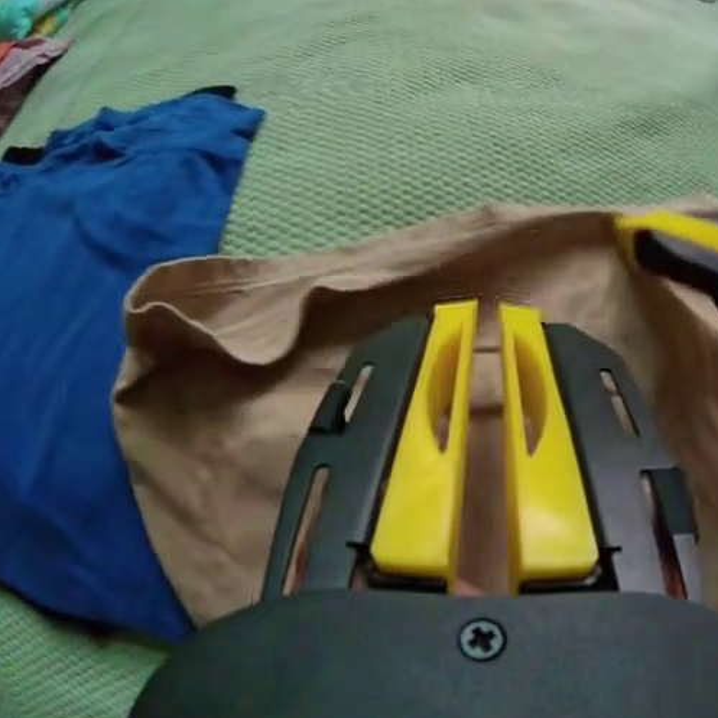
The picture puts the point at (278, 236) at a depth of 271 mm.
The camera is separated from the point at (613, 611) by 44 mm.
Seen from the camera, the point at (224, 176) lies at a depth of 280 mm.
